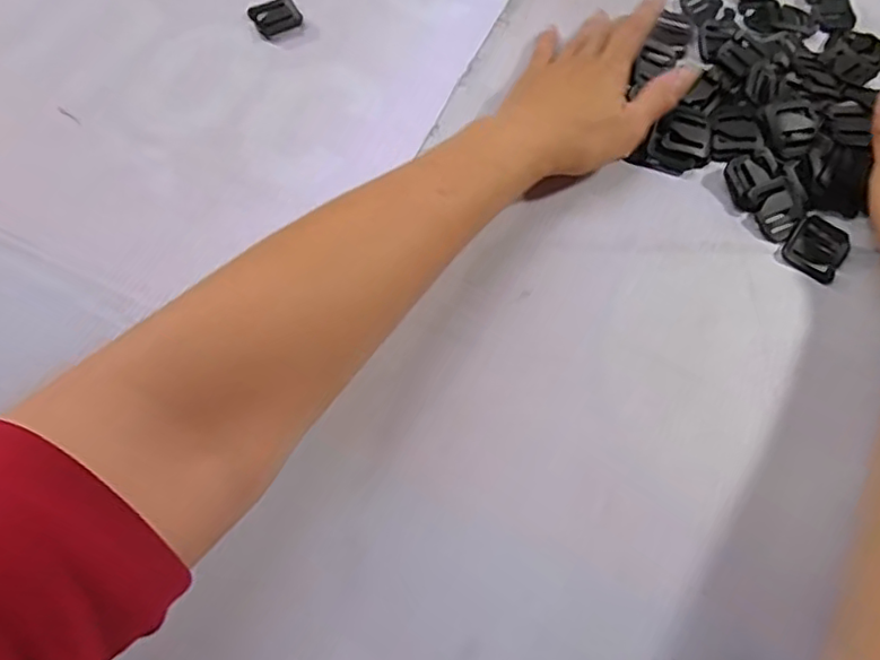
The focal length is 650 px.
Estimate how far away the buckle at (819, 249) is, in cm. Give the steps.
Endpoints: (790, 232), (843, 264)
Physical span ≈ 3.5 cm
Apparent span = sqrt((843 - 790)^2 + (264 - 232)^2) = 62 px
Depth = focal length * physical span / apparent span = 650 * 3.5 / 62 = 36.7 cm
